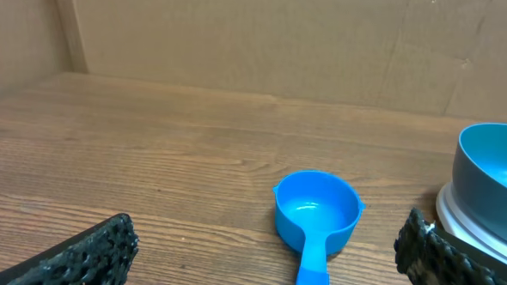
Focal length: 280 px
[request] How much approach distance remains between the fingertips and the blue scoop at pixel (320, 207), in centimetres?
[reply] 18.0cm.
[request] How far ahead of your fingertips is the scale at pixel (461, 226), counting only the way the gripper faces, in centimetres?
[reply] 14.8cm.
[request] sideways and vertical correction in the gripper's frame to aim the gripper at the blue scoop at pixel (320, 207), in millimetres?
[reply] Right: 55mm, down: 149mm.
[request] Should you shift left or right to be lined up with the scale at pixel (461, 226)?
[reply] Right.
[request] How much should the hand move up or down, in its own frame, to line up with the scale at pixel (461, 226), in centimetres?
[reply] Down: 14.7cm.
